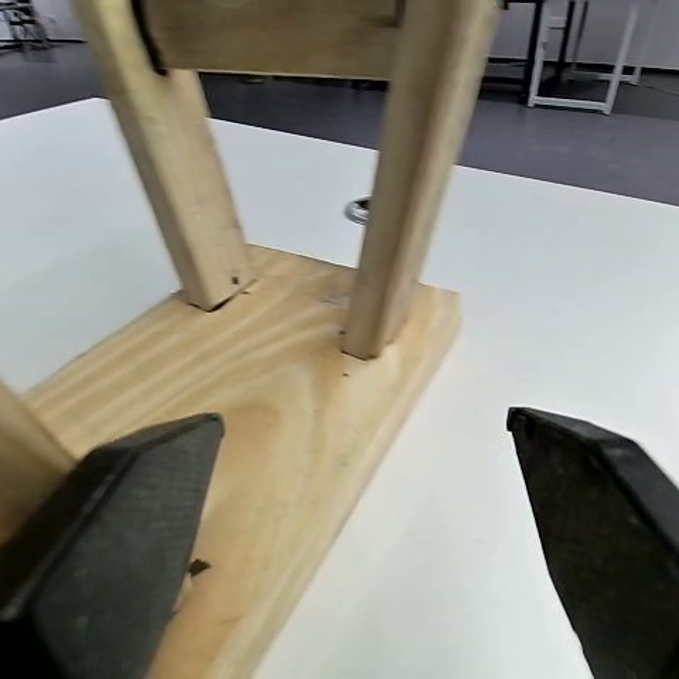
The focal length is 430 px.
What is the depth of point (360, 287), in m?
0.160
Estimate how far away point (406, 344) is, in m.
0.183
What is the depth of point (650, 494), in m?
0.060
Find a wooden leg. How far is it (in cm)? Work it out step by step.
Location: (160, 109)
Edges: (134, 159), (208, 130)
Apparent span = sqrt((208 - 134)^2 + (159 - 130)^2) = 79 px
Physical span: about 3.2 cm
Depth = focal length * physical span / apparent span = 430 * 3.2 / 79 = 17.4 cm
